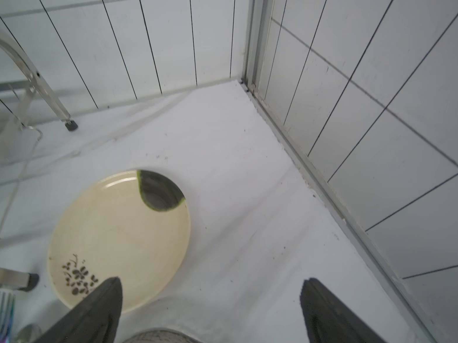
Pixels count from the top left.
Which way is the cream plate located at (123, 230) from the fingertips, left or right, and how far, in cm? Answer: Left by 13 cm
depth from camera for the cream plate located at (123, 230)
Report lengths in cm. Answer: About 28 cm
